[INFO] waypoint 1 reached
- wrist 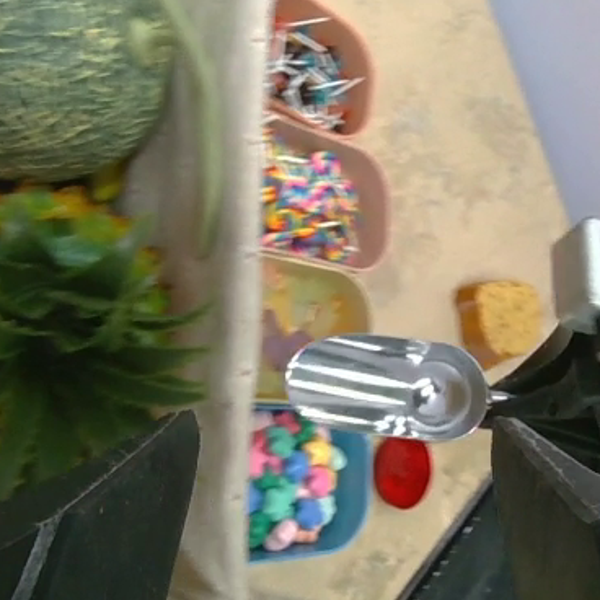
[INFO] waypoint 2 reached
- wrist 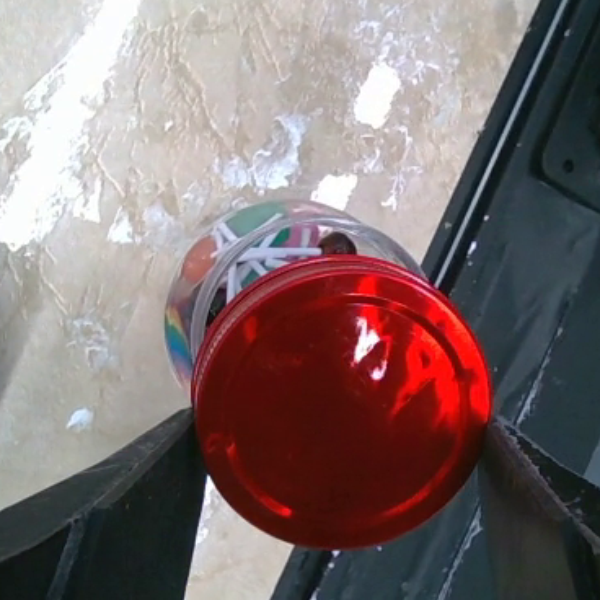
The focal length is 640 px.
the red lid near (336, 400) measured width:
5.9 cm.
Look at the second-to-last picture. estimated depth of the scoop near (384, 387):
35.6 cm.
